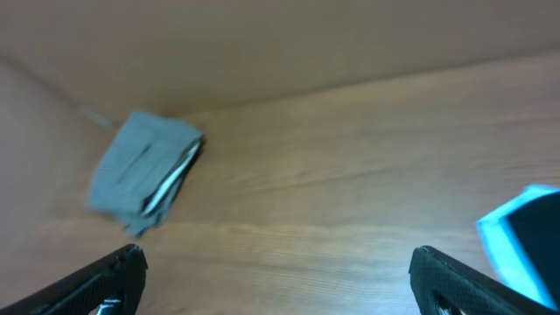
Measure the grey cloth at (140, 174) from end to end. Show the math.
Physical span ~ 28.8 cm
Edge pixels: (118, 220), (167, 118)
Apparent span = sqrt((167 - 118)**2 + (220 - 118)**2) = 113 px
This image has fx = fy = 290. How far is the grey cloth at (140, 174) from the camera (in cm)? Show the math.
Depth = focal length * physical span / apparent span = 290 * 28.8 / 113 = 73.9 cm
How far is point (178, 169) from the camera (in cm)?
70.2
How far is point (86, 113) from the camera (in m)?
1.007
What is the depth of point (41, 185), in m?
0.889
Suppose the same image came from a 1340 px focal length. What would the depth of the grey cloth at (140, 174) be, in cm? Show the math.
Depth = focal length * physical span / apparent span = 1340 * 28.8 / 113 = 341.5 cm
